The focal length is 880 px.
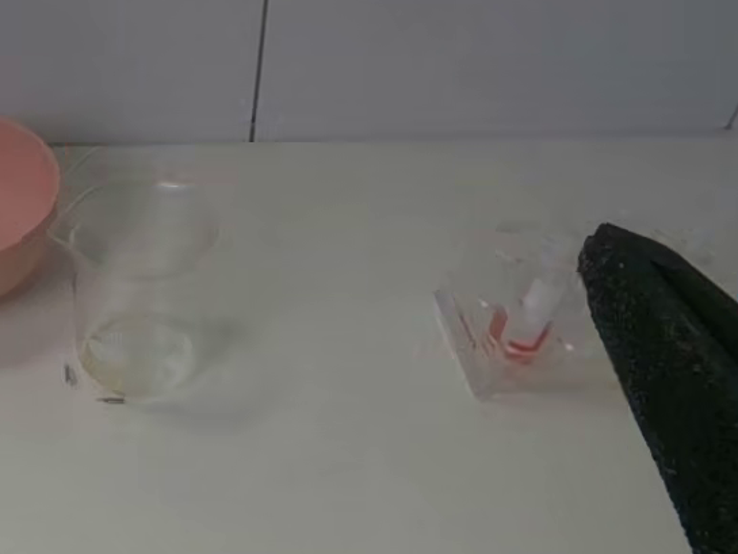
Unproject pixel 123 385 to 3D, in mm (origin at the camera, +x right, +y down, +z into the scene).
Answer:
(-138, 61, 476)

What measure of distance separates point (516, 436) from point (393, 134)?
0.298 meters

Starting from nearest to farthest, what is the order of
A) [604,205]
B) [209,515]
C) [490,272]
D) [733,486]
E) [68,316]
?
[733,486], [209,515], [68,316], [490,272], [604,205]

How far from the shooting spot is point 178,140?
26.26 inches

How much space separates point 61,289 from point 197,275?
0.085 m

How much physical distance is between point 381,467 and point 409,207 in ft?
0.683

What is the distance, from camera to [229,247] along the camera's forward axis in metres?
0.565

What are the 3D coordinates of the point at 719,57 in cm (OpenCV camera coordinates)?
(26.2, -16.9, 73.7)

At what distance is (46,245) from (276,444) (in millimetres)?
201

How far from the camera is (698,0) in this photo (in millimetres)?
691

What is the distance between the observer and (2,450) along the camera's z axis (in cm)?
43.4

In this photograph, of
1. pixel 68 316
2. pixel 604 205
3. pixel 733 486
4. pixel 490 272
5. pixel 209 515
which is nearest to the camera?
pixel 733 486

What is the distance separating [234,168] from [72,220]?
4.93 inches

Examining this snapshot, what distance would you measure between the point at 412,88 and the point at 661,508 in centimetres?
34.8

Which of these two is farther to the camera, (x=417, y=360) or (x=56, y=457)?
(x=417, y=360)

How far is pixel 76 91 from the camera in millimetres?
613

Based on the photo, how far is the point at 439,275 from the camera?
0.581 metres

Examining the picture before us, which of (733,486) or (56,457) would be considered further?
(56,457)

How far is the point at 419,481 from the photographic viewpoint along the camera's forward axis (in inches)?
18.68

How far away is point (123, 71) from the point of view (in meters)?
0.610

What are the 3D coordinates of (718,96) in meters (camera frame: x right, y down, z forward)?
(0.272, -0.144, 0.768)

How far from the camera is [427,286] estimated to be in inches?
22.51

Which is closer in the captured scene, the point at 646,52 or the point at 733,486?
the point at 733,486
